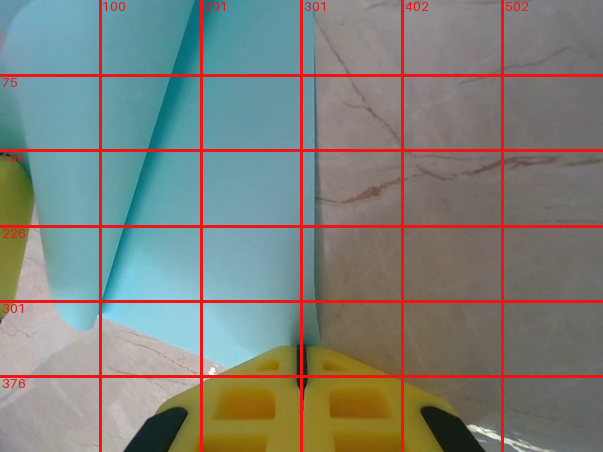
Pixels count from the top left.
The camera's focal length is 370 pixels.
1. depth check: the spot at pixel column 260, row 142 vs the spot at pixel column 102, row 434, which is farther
The spot at pixel column 102, row 434
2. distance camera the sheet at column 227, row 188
0.085 m
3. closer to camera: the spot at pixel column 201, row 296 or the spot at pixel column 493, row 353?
The spot at pixel column 493, row 353
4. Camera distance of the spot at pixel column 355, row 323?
0.082 m
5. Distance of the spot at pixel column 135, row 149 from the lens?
0.092 m
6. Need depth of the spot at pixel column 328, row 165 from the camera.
0.072 m
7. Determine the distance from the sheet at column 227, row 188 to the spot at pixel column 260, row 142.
0.015 m
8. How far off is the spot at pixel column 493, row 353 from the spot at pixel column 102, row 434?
0.191 m
